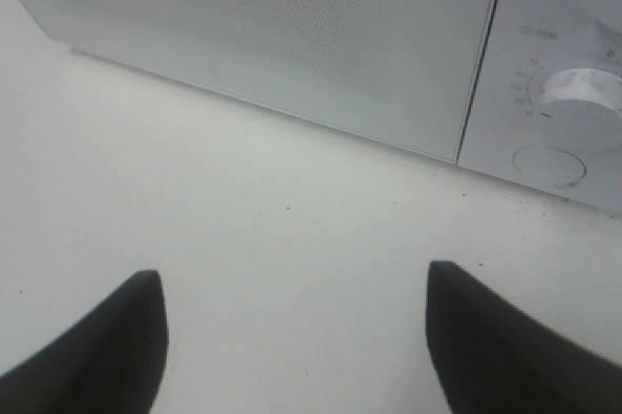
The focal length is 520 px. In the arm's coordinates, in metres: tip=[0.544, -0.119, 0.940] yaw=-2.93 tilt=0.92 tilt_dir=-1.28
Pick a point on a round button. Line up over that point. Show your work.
Round button: pixel (548, 164)
Spot straight below the gripper: (314, 410)
Offset right in the image ~ 0.128 m
Offset up in the image ~ 0.110 m
Image right, in the arm's axes = (cos(yaw), sin(yaw)) = (cos(-2.93), sin(-2.93)) = (-0.978, -0.210)
Image up, in the arm's axes = (-sin(yaw), cos(yaw)) = (0.210, -0.978)
Move = offset right * image right + offset up * image up = 0.128 * (-0.978, -0.210) + 0.110 * (0.210, -0.978) = (-0.102, -0.134) m
Goal = tip + move = (0.544, -0.119) + (-0.102, -0.134) = (0.442, -0.253) m
Length of the move = sqrt((-0.102)**2 + (-0.134)**2) = 0.168 m
Lined up to begin with (within 0.02 m)? 0.168 >= 0.02, so no
